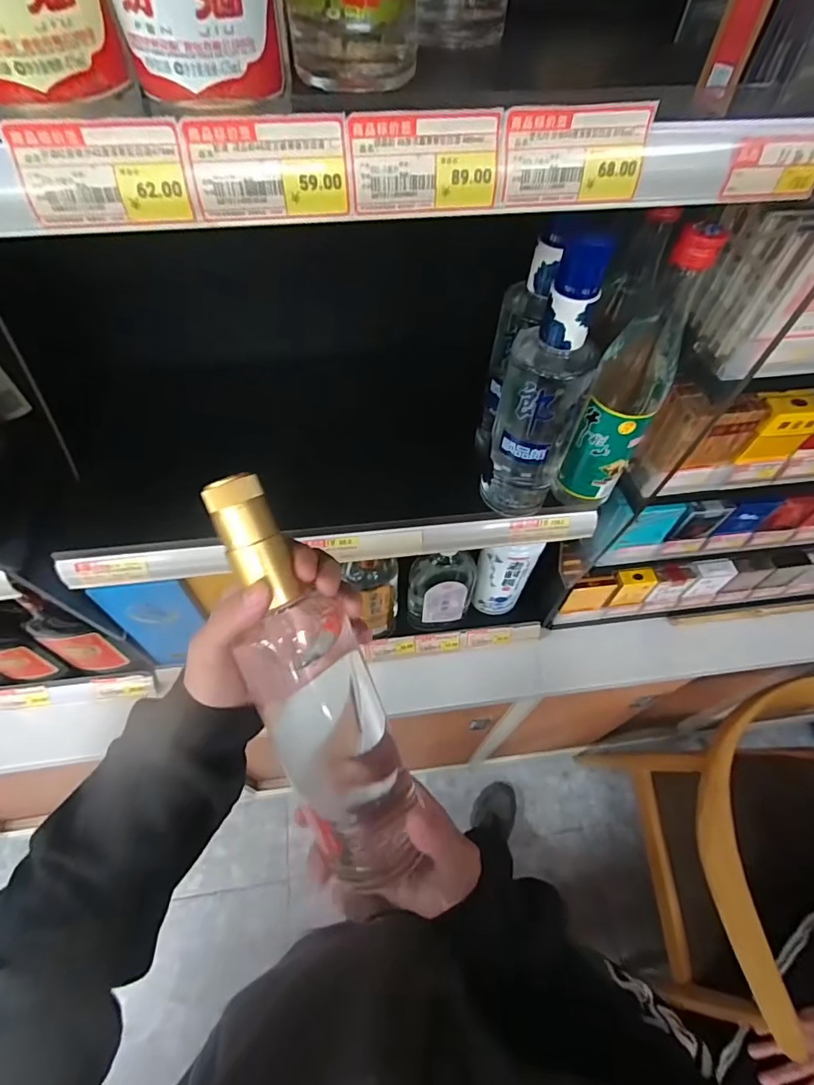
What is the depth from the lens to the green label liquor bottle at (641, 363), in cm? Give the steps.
Edge pixels: (692, 224), (587, 502)
True size across the line of sight ≈ 25.6 cm
Size in the image = √((692 − 587)² + (502 − 224)²) = 297 px
Focal length ≈ 500 px
Distance from the camera = focal length × true size / size in the image = 500 × 25.6 / 297 = 43.1 cm
